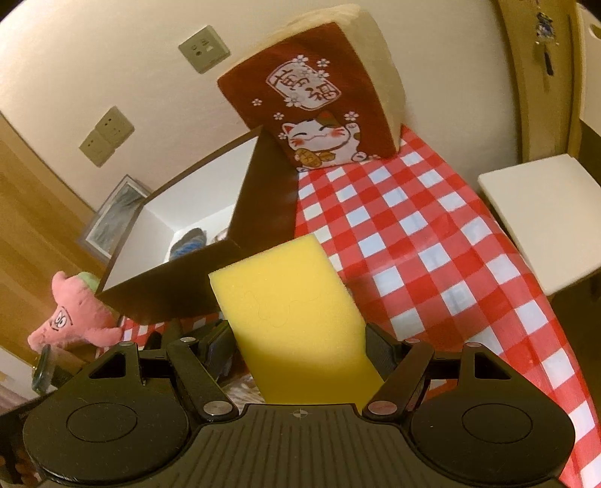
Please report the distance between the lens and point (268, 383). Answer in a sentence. Point (268, 383) sits about 127 millimetres away.
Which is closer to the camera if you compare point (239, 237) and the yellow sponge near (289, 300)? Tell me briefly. Should be the yellow sponge near (289, 300).
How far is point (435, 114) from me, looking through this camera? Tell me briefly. Approximately 627 millimetres.
